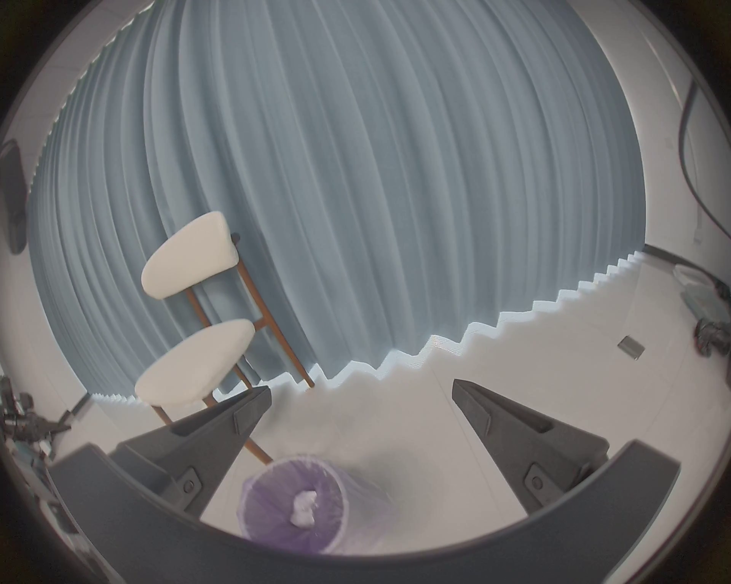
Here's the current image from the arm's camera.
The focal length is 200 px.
(1) Tell me whether point [296, 346] is closer to the camera than point [432, 165]. (yes/no)
Solution: No.
(2) How far off is point [237, 389] from whoever took this picture in cm?
Solution: 87.1
(3) In terms of distance from the camera, does point [309, 380] exceed point [407, 257]? (yes/no)
Solution: Yes.
